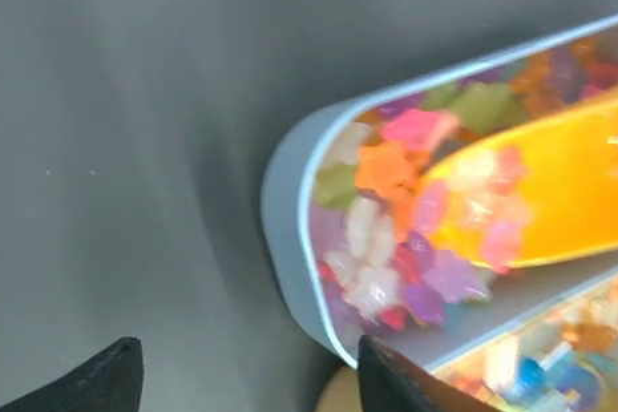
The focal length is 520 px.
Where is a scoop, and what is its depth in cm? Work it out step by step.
Pixel: (561, 188)
Opposite edges: (537, 122), (568, 259)
Size in pixels = √((568 - 537)² + (259 - 122)²) = 140 px
Actual size ≈ 5.9 cm
Depth = focal length × actual size / size in pixels = 520 × 5.9 / 140 = 21.9 cm
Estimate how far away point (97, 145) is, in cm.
17.6
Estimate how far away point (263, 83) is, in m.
0.191
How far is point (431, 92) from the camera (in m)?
0.188
